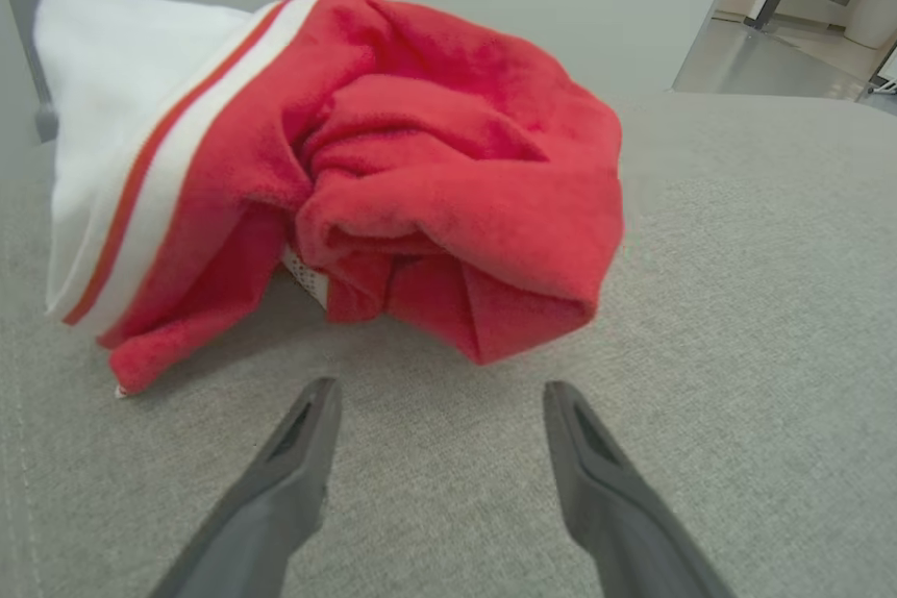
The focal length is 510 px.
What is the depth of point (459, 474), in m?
0.14
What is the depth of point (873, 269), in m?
0.27
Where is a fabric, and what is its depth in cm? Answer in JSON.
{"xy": [346, 128], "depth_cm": 11.9}
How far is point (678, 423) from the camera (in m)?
0.17
